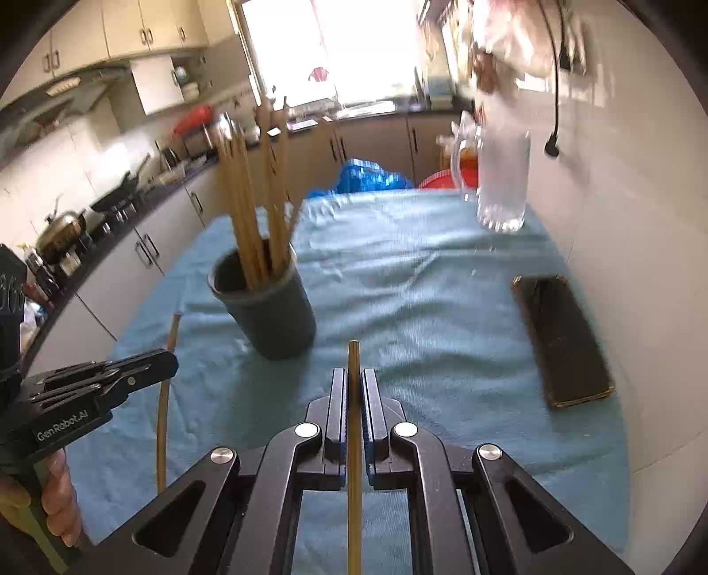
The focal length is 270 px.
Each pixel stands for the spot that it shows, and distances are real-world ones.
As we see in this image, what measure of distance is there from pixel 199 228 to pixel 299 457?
149.7 cm

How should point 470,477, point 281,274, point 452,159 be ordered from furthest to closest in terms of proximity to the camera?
point 452,159 → point 281,274 → point 470,477

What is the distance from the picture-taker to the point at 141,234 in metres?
0.894

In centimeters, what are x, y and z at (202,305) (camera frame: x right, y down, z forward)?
(-22.1, 0.0, 36.9)

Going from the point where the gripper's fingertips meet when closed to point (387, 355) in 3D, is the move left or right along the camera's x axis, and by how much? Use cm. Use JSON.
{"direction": "right", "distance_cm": 3.6}

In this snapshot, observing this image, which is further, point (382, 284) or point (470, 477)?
point (382, 284)

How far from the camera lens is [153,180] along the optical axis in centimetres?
118.3

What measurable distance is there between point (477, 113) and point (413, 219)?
0.995 m

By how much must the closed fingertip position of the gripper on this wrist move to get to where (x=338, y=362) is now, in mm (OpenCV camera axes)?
(-11, 18, 131)

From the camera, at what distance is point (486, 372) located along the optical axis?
217mm

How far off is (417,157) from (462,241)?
1.088 m

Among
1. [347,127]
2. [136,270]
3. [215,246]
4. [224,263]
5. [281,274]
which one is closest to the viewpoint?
[281,274]

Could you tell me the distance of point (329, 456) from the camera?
71mm

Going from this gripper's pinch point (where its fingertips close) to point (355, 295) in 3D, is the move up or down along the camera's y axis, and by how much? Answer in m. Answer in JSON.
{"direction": "up", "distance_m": 0.049}

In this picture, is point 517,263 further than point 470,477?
Yes

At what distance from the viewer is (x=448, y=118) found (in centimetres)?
100.9

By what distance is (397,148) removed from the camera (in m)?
1.185

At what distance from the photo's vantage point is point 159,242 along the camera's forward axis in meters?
1.003

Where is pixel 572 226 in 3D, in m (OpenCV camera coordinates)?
(0.463, -0.164, 0.401)

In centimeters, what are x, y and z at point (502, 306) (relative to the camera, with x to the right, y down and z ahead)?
(16.8, 0.1, 26.3)

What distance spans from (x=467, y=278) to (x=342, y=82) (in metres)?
1.849

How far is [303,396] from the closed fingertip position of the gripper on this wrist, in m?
0.128

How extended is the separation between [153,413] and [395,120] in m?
1.401

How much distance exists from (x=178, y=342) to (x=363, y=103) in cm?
179.8

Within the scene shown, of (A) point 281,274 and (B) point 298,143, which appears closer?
(A) point 281,274

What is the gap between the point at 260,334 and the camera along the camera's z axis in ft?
0.797

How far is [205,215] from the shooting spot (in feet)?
4.228
